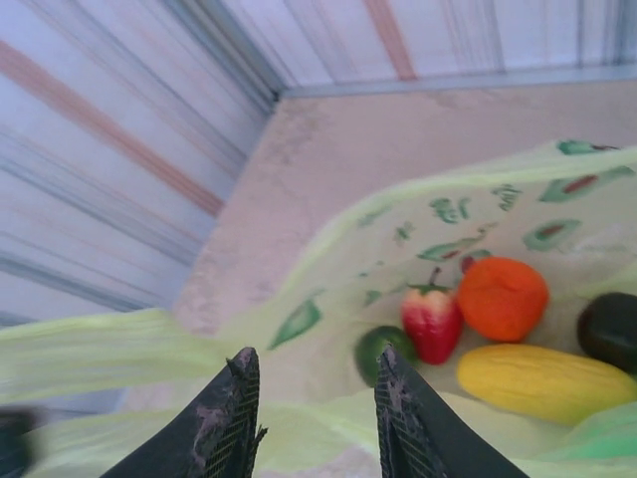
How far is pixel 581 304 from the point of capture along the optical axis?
1.122 ft

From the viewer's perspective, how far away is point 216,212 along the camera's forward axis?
75.5cm

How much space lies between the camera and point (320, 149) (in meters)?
0.61

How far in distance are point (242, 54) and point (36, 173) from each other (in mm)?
388

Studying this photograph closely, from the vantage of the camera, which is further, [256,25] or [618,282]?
[256,25]

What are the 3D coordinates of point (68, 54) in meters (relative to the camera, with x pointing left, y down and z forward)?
(0.335, -0.247, 0.526)

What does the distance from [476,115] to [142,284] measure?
1.895 feet

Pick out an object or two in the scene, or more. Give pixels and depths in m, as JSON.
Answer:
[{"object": "fake fruits", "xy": [503, 297], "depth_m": 0.321}]

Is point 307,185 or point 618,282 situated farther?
point 307,185

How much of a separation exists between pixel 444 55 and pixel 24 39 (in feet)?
1.79

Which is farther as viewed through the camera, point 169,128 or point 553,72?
point 169,128

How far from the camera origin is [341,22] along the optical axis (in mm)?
566

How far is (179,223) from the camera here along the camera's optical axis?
0.70 meters

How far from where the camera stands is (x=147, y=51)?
0.60 metres

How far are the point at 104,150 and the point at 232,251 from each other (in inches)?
9.53

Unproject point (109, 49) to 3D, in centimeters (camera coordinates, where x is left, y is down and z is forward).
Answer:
(29.8, -27.1, 56.2)

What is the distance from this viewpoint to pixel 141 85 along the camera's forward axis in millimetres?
605

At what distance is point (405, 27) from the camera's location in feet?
1.73
